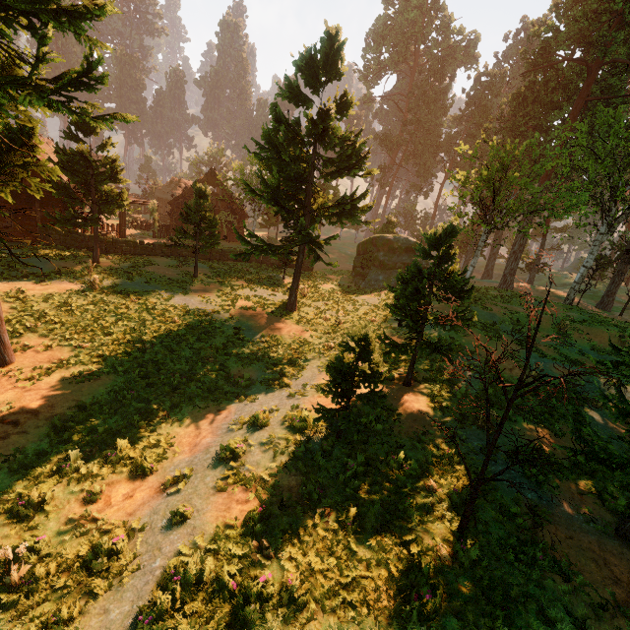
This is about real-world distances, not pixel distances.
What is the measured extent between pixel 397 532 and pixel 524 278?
58.9m

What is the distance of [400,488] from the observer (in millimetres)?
7711

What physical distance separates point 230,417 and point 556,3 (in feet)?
158

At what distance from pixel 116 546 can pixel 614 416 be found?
10625 mm

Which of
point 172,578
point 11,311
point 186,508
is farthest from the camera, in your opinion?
point 11,311

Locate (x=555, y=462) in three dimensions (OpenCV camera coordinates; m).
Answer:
(7.11, 4.35, 9.30)

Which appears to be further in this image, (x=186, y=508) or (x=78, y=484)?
(x=78, y=484)

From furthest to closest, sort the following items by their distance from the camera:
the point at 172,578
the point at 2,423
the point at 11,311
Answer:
the point at 11,311
the point at 2,423
the point at 172,578

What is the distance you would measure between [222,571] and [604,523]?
8855 mm

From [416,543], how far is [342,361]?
4.10 meters

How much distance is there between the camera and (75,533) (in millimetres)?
6543

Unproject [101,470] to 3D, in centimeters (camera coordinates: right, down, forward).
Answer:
(-557, 405, 823)

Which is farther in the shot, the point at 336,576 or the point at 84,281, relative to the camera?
the point at 84,281

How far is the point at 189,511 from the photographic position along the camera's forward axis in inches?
268

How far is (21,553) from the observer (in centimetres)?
601

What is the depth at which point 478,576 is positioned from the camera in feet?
19.1

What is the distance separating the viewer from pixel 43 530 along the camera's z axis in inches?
262

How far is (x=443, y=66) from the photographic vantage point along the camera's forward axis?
157 feet

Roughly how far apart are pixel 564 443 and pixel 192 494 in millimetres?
11603

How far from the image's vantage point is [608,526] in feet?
24.6

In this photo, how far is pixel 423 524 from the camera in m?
6.81

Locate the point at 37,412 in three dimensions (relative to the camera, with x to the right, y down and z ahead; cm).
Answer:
(-852, 301, 968)

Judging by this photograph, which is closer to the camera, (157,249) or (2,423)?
(2,423)
